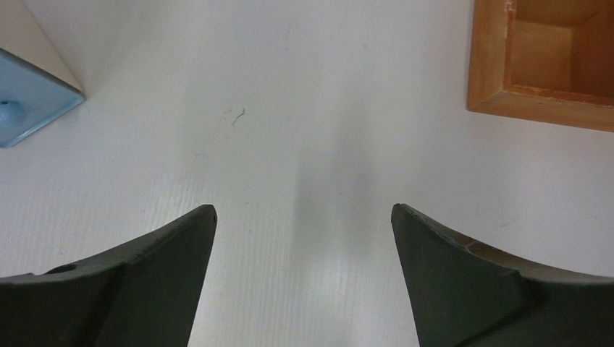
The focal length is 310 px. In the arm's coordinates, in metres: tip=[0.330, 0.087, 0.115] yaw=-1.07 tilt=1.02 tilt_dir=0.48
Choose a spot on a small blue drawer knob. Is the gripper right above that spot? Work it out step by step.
Small blue drawer knob: pixel (18, 116)
Spot straight below the gripper: (299, 211)
Error right in the image ≈ -0.203 m
Error up in the image ≈ 0.068 m
Image right, in the arm's axes = (cos(yaw), sin(yaw)) = (cos(-1.07), sin(-1.07)) = (0.480, -0.877)
Image up, in the arm's axes = (-sin(yaw), cos(yaw)) = (0.877, 0.480)
Move = error right × image right + error up × image up = -0.203 × (0.480, -0.877) + 0.068 × (0.877, 0.480) = (-0.038, 0.211) m
Target = tip + move = (0.330, 0.087) + (-0.038, 0.211) = (0.292, 0.298) m
Distance to move = √((-0.038)² + 0.211²) = 0.214 m
Lined up (within 0.02 m)? 0.214 ≥ 0.02, so no
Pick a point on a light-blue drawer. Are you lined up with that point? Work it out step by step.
Light-blue drawer: pixel (39, 97)
Spot straight below the gripper: (299, 211)
Error right in the image ≈ -0.190 m
Error up in the image ≈ 0.081 m
Image right, in the arm's axes = (cos(yaw), sin(yaw)) = (cos(-1.07), sin(-1.07)) = (0.480, -0.877)
Image up, in the arm's axes = (-sin(yaw), cos(yaw)) = (0.877, 0.480)
Move = error right × image right + error up × image up = -0.190 × (0.480, -0.877) + 0.081 × (0.877, 0.480) = (-0.020, 0.206) m
Target = tip + move = (0.330, 0.087) + (-0.020, 0.206) = (0.310, 0.293) m
Distance to move = √((-0.020)² + 0.206²) = 0.207 m
Lined up (within 0.02 m)? 0.207 ≥ 0.02, so no
